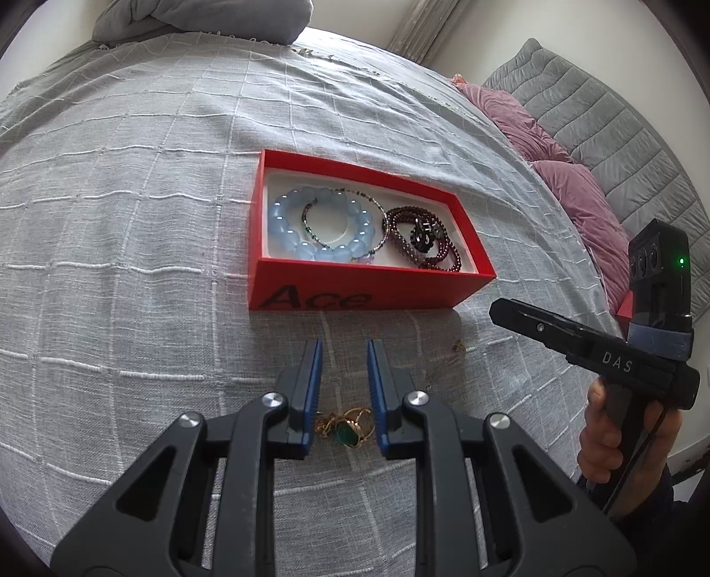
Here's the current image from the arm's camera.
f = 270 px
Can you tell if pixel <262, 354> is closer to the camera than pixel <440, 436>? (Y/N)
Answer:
N.
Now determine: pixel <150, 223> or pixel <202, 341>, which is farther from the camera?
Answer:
Pixel <150, 223>.
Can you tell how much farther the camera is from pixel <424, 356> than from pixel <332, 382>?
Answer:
3.4 centimeters.
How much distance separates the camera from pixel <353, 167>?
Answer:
19.2 centimeters.
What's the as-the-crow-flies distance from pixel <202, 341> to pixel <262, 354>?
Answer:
3.7 centimeters.
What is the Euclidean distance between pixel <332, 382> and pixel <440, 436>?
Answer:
10.9 centimeters.
